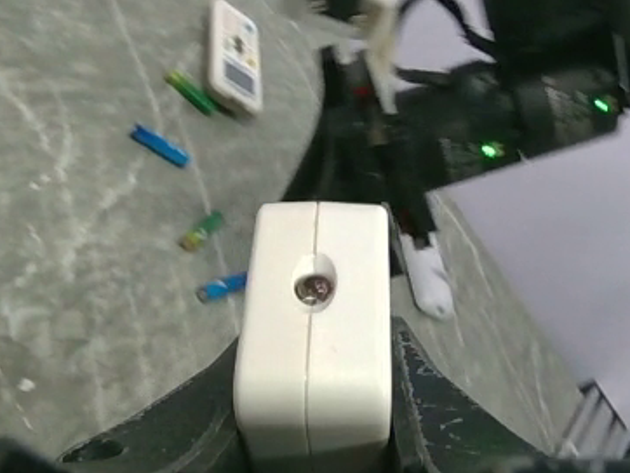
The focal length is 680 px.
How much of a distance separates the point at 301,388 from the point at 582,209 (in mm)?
762

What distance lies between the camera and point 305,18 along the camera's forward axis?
0.304 m

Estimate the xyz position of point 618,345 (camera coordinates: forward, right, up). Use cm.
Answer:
(78.1, 36.0, -12.9)

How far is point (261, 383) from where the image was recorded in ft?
0.282

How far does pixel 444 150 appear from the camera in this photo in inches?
13.35

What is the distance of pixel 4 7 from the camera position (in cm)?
45.9

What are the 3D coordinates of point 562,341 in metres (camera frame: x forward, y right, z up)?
(0.815, 0.305, -0.129)

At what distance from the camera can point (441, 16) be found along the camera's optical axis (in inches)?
32.74

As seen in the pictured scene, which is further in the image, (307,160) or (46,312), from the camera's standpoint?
(307,160)

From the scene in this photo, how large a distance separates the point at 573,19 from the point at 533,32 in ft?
0.063

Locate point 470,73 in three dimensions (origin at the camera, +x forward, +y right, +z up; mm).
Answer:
(338, 78, 82)

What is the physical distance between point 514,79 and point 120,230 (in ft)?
0.802

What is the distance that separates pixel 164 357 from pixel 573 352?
1.921 feet

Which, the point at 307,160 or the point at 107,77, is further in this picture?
the point at 107,77

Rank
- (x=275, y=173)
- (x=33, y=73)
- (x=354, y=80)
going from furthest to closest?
(x=275, y=173) → (x=33, y=73) → (x=354, y=80)

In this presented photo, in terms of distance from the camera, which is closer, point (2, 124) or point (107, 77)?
point (2, 124)

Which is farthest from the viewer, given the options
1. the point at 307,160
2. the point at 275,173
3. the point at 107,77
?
the point at 275,173

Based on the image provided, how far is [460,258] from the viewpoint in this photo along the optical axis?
29.19 inches

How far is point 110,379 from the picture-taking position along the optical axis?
35.9 centimetres

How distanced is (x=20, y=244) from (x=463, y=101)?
24.1 cm

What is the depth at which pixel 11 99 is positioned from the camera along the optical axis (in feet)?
1.372

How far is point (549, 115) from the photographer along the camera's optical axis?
0.327 m
